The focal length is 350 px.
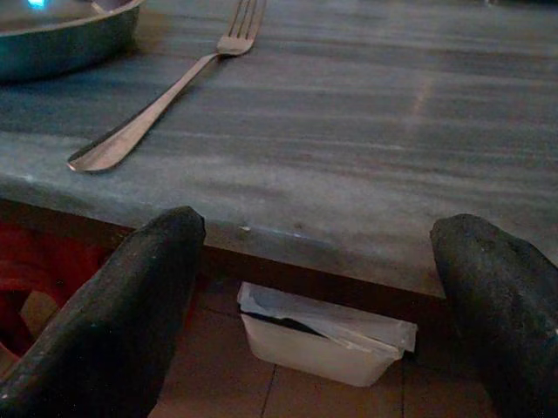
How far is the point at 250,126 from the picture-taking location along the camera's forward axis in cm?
15.3

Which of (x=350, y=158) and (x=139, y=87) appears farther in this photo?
(x=139, y=87)

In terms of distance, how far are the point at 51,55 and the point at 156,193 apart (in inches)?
4.66

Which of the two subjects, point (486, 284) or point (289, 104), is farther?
point (289, 104)

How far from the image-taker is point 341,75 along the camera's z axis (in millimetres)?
194

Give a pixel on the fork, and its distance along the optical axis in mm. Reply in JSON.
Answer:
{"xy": [166, 97], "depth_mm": 166}

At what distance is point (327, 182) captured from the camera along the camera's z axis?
0.416 ft

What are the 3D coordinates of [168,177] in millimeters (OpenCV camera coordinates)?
(-39, -10, 127)

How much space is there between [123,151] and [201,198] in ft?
0.135

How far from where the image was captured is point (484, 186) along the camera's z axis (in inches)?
4.99

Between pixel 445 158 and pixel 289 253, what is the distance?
2.98 inches

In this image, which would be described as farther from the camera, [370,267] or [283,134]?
[283,134]

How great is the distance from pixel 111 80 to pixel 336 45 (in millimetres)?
138

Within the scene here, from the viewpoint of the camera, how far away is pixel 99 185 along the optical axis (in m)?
0.123

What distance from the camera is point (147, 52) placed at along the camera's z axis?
212 mm

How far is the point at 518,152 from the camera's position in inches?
5.62

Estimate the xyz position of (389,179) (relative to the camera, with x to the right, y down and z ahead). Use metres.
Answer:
(0.041, -0.009, 0.129)

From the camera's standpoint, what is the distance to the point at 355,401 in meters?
0.749
